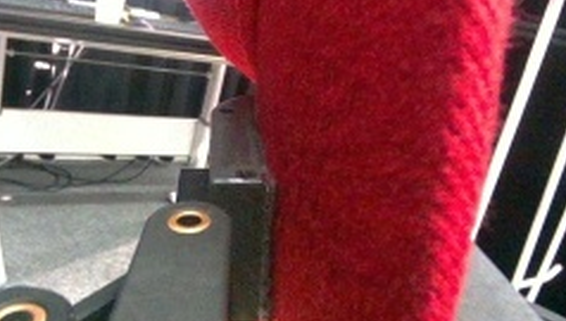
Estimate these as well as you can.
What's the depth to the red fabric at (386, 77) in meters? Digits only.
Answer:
0.059
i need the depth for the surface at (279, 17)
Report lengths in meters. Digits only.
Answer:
0.075
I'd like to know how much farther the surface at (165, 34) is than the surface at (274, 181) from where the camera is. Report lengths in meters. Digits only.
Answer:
1.006
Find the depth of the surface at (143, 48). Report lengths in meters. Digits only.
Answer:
1.067
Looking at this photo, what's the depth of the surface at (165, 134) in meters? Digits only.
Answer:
1.805
